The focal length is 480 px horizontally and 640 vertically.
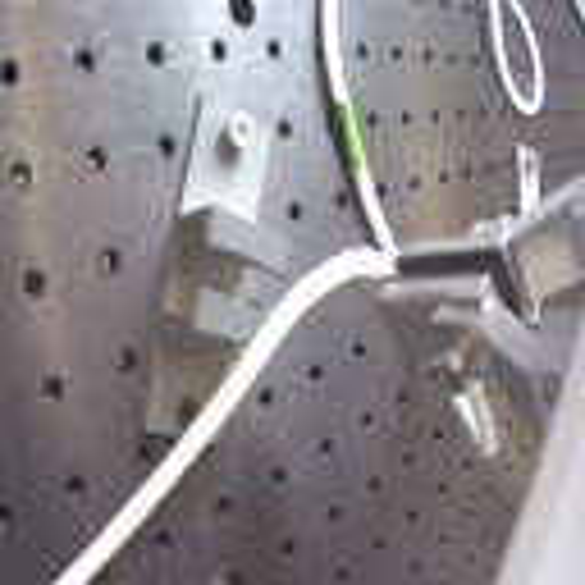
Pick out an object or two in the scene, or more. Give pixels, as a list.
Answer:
- white cable (253, 367)
- grey metal clip (217, 262)

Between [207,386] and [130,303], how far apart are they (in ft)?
0.113

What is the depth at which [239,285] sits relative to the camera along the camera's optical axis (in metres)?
0.169

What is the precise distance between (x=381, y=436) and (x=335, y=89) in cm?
12.0

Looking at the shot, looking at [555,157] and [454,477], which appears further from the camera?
[555,157]

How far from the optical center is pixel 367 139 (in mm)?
213

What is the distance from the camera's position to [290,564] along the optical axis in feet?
0.621

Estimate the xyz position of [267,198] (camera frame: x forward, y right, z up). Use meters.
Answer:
(0.181, -0.011, 0.028)

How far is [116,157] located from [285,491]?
115 mm

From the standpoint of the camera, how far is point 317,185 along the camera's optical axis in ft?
0.641

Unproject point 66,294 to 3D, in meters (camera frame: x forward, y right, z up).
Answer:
(0.136, -0.071, 0.000)

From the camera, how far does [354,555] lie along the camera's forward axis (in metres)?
0.211

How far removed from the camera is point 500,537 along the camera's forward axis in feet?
0.980

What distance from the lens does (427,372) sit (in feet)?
0.790

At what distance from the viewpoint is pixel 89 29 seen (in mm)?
137

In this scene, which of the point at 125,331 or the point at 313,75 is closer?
the point at 125,331

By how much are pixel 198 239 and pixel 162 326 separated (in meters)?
0.027

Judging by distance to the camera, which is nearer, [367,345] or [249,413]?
[249,413]
